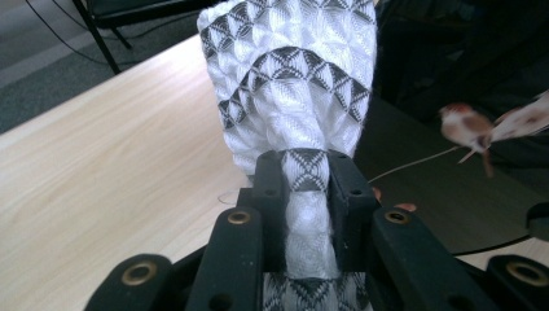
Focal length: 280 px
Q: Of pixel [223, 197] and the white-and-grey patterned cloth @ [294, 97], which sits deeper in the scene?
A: pixel [223, 197]
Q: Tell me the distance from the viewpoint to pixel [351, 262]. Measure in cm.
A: approximately 7.7 centimetres
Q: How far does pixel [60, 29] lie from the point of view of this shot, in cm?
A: approximately 128.7 centimetres
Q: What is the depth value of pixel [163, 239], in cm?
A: approximately 26.6 centimetres
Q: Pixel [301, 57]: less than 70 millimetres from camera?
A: no
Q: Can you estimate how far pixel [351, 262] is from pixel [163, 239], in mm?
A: approximately 233 millimetres
